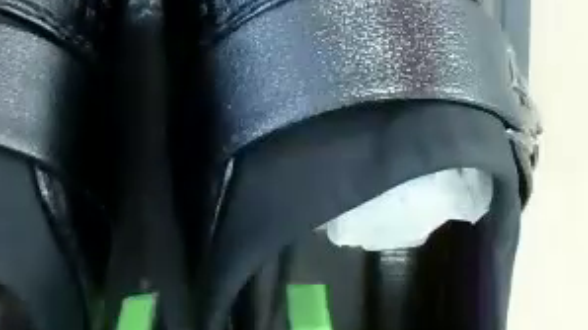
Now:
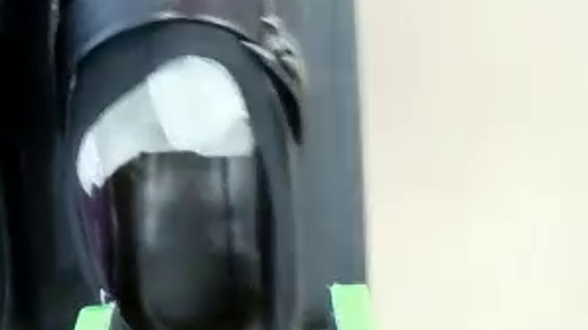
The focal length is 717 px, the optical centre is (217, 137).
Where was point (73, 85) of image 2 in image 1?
[229, 177]
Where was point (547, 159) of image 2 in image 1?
out of view
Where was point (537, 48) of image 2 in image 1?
out of view
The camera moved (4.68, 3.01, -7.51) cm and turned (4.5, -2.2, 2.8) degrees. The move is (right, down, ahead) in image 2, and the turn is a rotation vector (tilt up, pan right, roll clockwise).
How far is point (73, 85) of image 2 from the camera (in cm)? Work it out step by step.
In image 1: (229, 177)
Lens distortion: small
With the camera's turn undone = (229, 177) rotated by (-4.5, 2.2, -2.8) degrees = (260, 233)
Parallax in x = 260 - 73 = 187 px
Pixels from centre = 260 - 217 = 43 px
Depth = (focal length × move right - pixels from centre × move ahead) / parallax = (717 × 4.68 - 43 × (-7.51)) / 187 = (3355.56 - (-322.93)) / 187 = 3678.49 / 187 = 19.7 cm
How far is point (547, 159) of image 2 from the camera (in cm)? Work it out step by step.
In image 1: out of view, so can't triangulate
Depth by eye ≈ 37.3 cm
